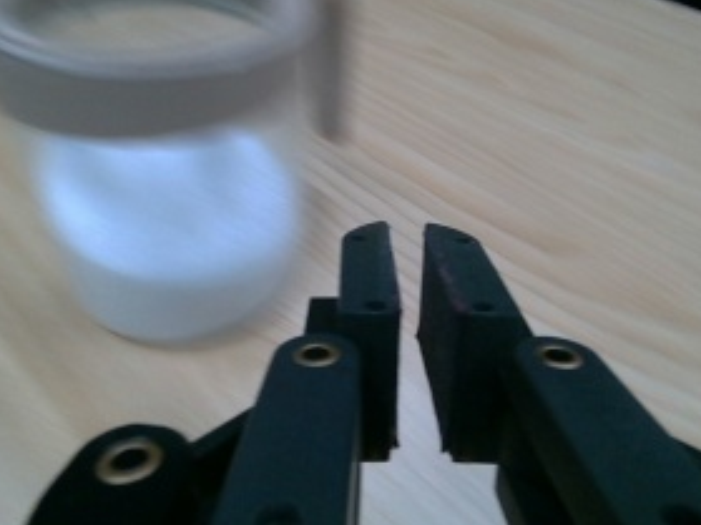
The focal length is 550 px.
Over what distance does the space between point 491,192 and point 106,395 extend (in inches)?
6.56

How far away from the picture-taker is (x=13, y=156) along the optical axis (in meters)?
0.223

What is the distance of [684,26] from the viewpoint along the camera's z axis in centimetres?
39.2

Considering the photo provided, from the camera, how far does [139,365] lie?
16.3cm

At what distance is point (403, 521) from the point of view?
139 millimetres

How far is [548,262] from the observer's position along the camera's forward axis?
0.684 ft

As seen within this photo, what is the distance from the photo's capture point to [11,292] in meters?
0.177

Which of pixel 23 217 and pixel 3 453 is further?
pixel 23 217

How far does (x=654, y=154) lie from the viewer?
26.8 cm

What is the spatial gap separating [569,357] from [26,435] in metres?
0.141

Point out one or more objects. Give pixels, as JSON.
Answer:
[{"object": "mug", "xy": [162, 139]}]

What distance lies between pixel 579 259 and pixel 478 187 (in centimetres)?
5.3

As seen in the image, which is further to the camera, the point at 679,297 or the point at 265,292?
the point at 679,297

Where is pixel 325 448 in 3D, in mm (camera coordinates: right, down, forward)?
(-2, 19, 55)

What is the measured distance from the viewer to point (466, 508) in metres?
0.143

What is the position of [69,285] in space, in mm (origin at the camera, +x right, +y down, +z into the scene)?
(-92, 7, 181)

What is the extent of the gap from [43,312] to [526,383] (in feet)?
0.520

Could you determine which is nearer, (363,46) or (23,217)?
(23,217)
